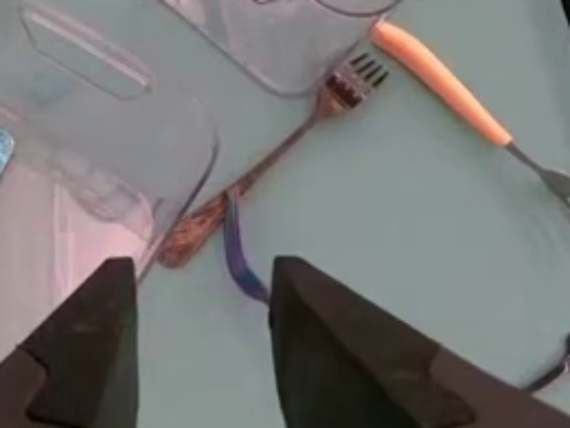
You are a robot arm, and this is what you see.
[INFO] depth at pixel <147, 154>: 0.425 m
[INFO] pixel <566, 341> camera depth: 0.463 m
[INFO] more distant of pixel <5, 251> / pixel <509, 29>: Pixel <509, 29>
[INFO] pixel <527, 18> depth: 0.547 m
[INFO] pixel <126, 55> ↔ pixel <527, 18> distance: 0.291 m
[INFO] pixel <360, 75> camera depth: 0.481 m
[INFO] pixel <126, 55> z distance from camera: 0.444 m
